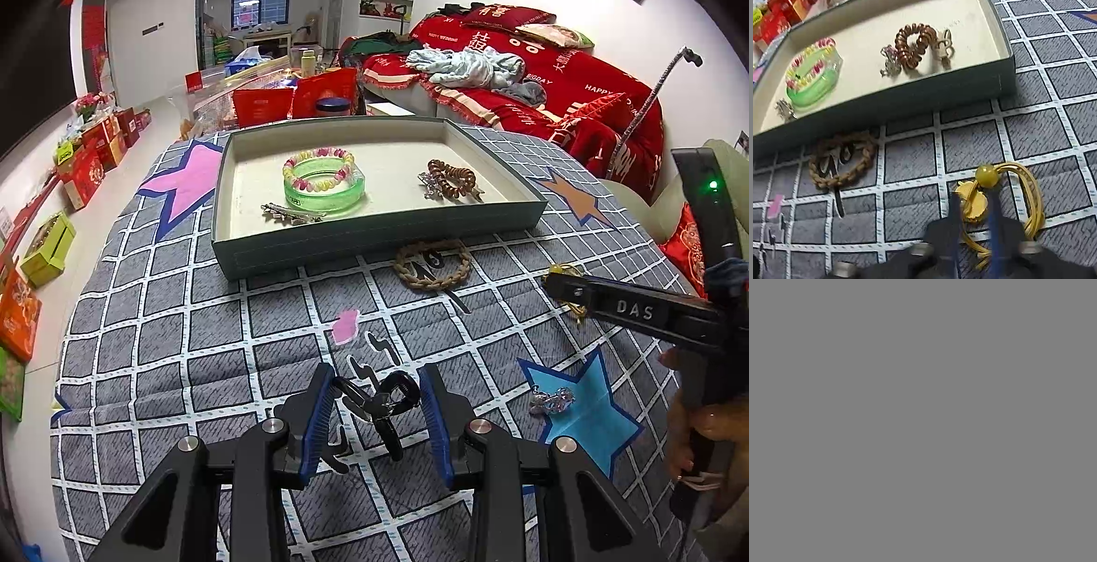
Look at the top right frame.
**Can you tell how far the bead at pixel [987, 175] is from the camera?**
It's 13.6 cm away.

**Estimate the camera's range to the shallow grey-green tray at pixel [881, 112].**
18.1 cm or so.

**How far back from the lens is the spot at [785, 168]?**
That's 21.4 cm.

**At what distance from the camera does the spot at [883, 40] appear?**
26.6 cm from the camera.

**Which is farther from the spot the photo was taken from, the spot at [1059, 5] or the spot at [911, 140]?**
The spot at [1059, 5].

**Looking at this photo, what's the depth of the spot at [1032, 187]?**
About 13.3 cm from the camera.

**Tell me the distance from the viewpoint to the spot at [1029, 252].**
It's 7.2 cm away.

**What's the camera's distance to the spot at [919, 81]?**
It's about 15.8 cm away.

